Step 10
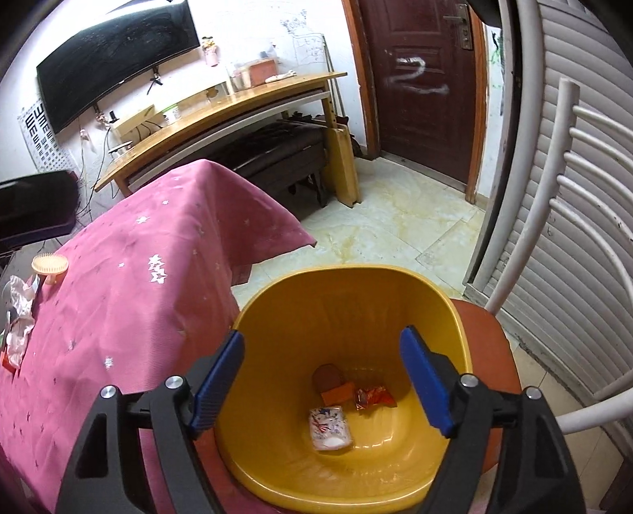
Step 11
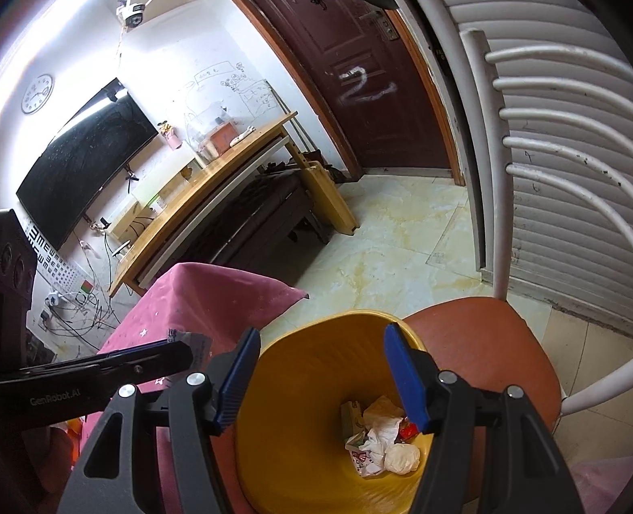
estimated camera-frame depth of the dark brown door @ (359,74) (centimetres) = 113.9
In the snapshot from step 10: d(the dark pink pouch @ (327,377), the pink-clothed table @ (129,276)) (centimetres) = 31.7
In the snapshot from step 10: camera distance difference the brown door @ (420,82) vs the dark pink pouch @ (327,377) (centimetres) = 72.7
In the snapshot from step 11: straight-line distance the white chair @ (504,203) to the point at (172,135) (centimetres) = 165.3
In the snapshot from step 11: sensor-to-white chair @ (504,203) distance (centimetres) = 26.0
